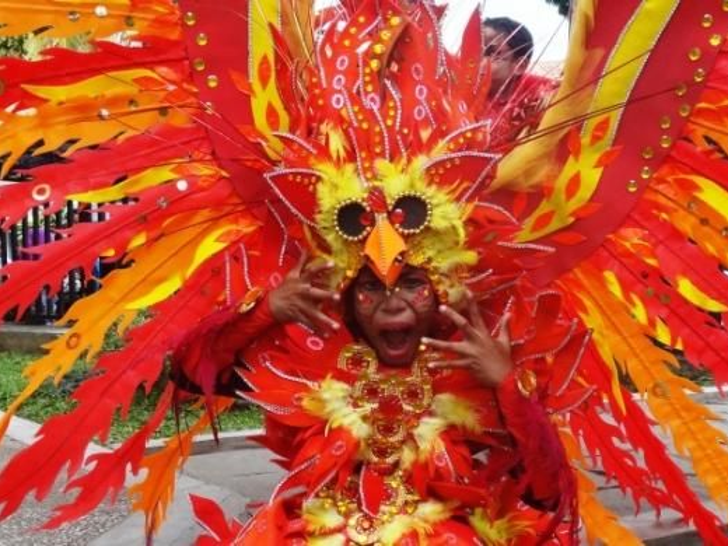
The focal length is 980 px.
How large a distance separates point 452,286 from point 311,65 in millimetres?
626

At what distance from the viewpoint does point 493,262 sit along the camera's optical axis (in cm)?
218

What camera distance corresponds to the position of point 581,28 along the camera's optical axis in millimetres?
2091

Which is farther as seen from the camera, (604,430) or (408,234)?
(604,430)

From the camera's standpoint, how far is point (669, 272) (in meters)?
2.25

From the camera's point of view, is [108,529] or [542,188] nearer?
[542,188]

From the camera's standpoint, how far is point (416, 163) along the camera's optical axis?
211 centimetres

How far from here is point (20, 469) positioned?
7.41ft

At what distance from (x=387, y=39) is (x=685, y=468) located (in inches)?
127

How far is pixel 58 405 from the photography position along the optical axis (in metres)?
6.78

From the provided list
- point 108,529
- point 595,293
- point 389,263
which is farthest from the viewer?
point 108,529

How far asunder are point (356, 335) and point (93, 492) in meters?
0.80

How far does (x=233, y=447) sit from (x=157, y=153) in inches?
129

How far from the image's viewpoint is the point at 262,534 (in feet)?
7.10

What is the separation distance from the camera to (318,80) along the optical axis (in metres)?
2.27

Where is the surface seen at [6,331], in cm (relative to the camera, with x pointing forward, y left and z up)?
(984, 348, -57)

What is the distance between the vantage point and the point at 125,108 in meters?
2.26

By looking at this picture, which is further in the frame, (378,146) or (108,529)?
(108,529)

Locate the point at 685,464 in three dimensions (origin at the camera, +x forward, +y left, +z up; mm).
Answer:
(4787, -1597, -952)

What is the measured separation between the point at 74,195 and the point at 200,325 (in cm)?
41

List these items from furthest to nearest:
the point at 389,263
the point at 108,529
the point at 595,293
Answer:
the point at 108,529
the point at 595,293
the point at 389,263

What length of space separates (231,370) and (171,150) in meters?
0.53

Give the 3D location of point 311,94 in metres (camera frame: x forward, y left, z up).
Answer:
(2.27, 0.12, 0.41)
